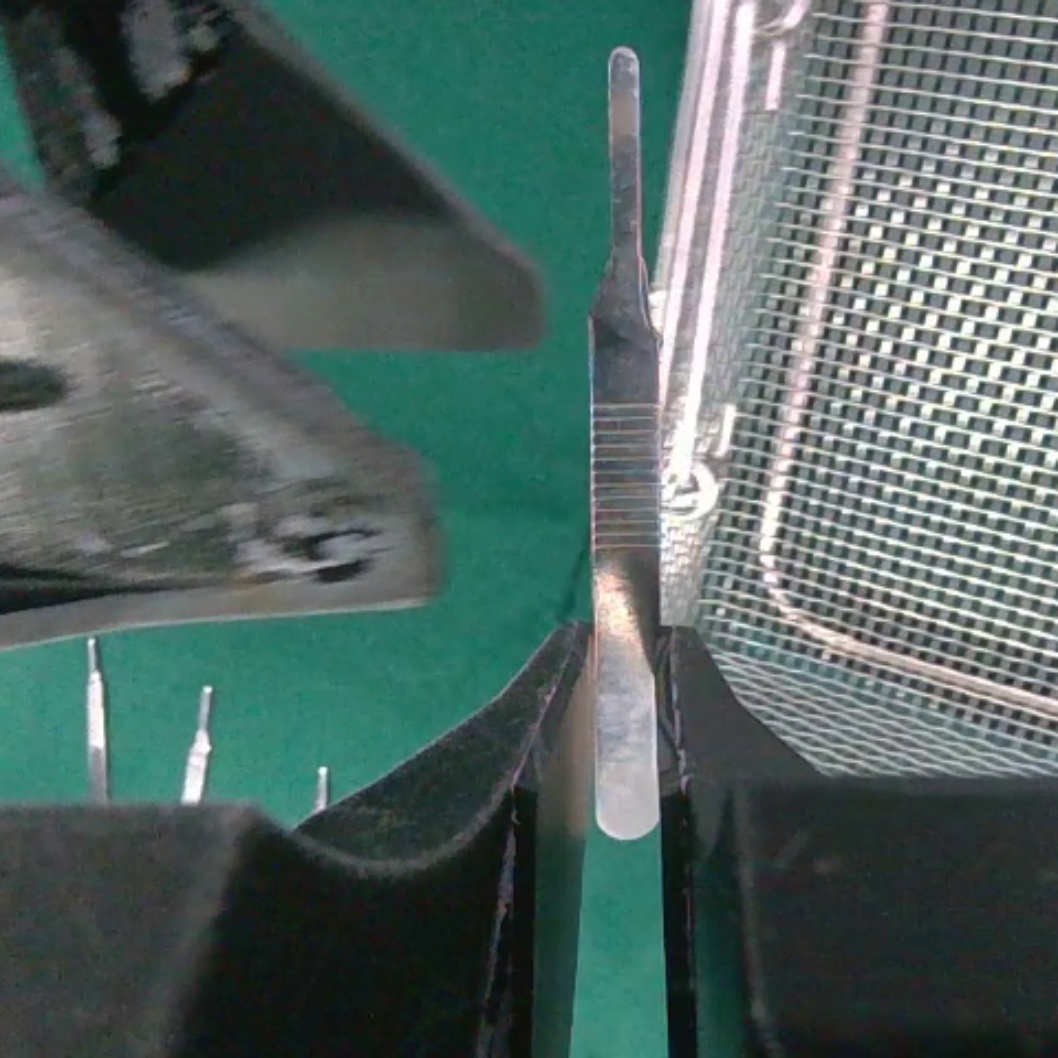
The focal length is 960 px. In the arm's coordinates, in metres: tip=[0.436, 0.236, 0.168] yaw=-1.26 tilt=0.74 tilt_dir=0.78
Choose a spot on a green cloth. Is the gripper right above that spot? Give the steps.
Green cloth: pixel (472, 76)
Going straight down, the gripper lands at: (840, 484)
Offset right in the image ≈ -0.120 m
Offset up in the image ≈ 0.121 m
Image right, in the arm's axes = (cos(yaw), sin(yaw)) = (cos(-1.26), sin(-1.26)) = (0.306, -0.952)
Image up, in the arm's axes = (-sin(yaw), cos(yaw)) = (0.952, 0.306)
Move = offset right · image right + offset up · image up = -0.120 · (0.306, -0.952) + 0.121 · (0.952, 0.306) = (0.078, 0.151) m
Target = tip + move = (0.436, 0.236) + (0.078, 0.151) = (0.514, 0.387) m
Length of the move = √(0.078² + 0.151²) = 0.170 m
Lined up (within 0.02 m)? 0.170 ≥ 0.02, so no
